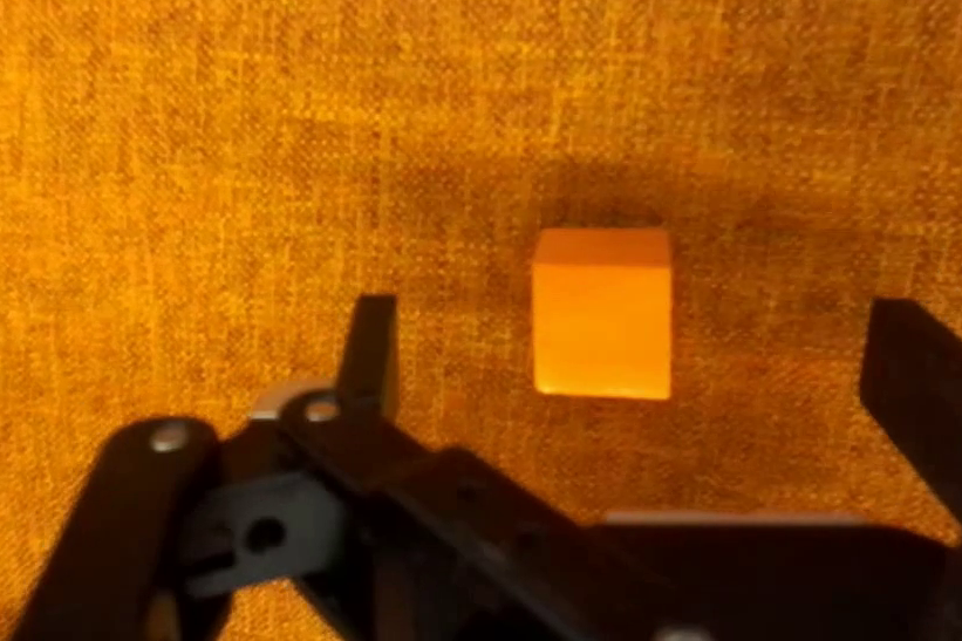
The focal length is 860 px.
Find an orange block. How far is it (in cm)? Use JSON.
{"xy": [604, 314], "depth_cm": 15.2}
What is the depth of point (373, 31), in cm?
17.0
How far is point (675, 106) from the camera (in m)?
0.163
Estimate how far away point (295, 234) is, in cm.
18.4
